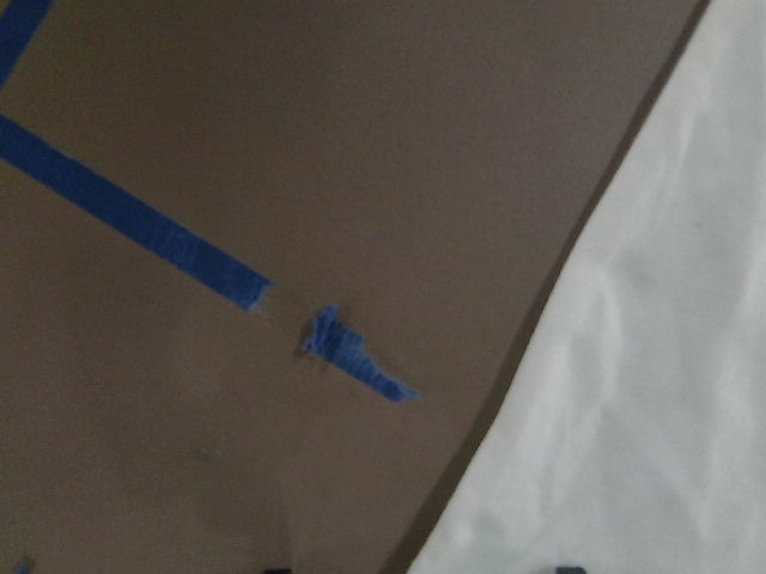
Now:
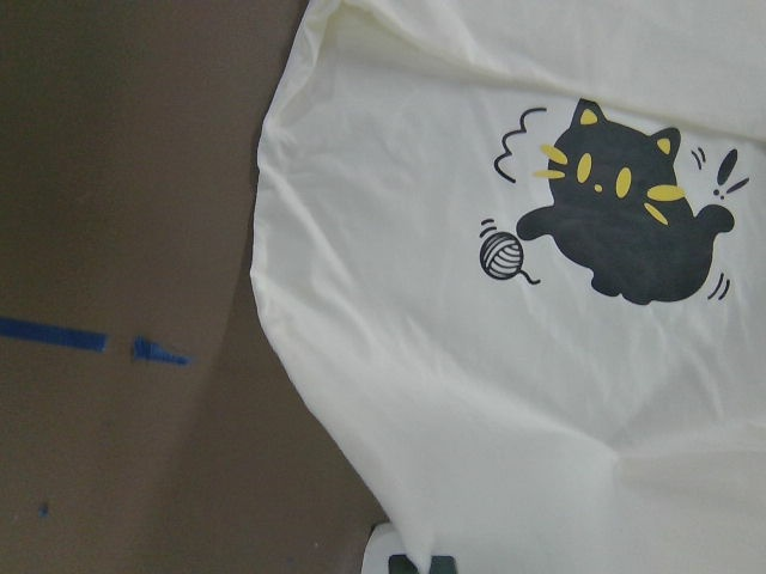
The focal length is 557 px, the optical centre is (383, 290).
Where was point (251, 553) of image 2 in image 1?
out of view
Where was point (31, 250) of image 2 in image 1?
[198, 61]
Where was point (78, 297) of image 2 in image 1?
[247, 184]
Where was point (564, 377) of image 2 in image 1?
out of view
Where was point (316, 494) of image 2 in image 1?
out of view
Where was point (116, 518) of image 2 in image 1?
out of view
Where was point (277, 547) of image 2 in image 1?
out of view
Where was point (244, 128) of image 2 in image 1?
out of view
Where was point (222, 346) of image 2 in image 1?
[483, 391]
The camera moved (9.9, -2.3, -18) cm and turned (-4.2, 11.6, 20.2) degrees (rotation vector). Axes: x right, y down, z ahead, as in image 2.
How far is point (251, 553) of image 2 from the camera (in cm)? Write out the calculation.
Same point in image 1: out of view, so can't triangulate
Depth ≈ 34.4 cm
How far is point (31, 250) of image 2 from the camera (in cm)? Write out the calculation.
Same point in image 1: (198, 61)
Lens distortion: small
With the camera's turn undone = (198, 61) rotated by (4.2, -11.6, -20.2) degrees = (-34, 95)
Shift in y = 95 - 250 = -155 px
Pixels from centre = 95 - 290 = -195 px
Depth = (focal length × move down - pixels from centre × move ahead) / shift = (557 × (-2.3) - (-195) × (-18)) / (-155) = (-1281.1 - 3510) / (-155) = -4791.1 / (-155) = 30.9 cm
